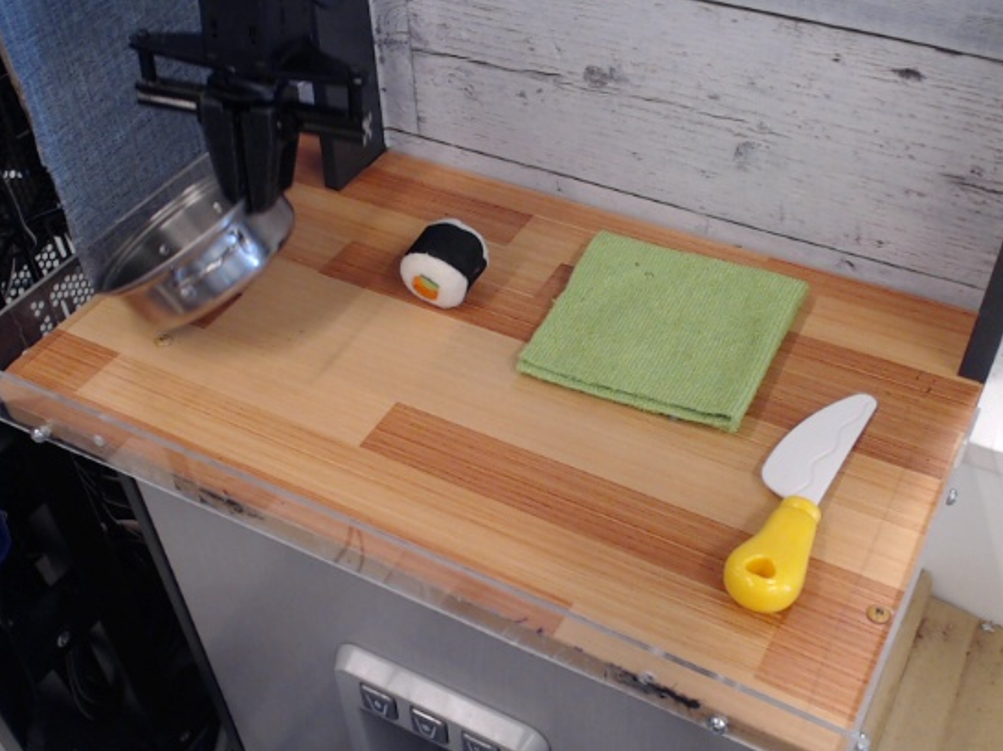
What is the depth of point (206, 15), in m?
0.44
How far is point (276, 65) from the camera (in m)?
0.46
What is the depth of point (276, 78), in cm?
45.2
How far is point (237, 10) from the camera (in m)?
0.44
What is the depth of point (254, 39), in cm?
44.2
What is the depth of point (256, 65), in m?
0.45
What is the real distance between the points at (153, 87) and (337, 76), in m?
0.08
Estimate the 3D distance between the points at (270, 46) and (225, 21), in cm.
2.0
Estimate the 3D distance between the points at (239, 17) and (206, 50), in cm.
2.2
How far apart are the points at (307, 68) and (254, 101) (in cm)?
3.0
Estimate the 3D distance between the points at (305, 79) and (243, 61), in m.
0.03
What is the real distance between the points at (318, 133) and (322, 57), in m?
0.03
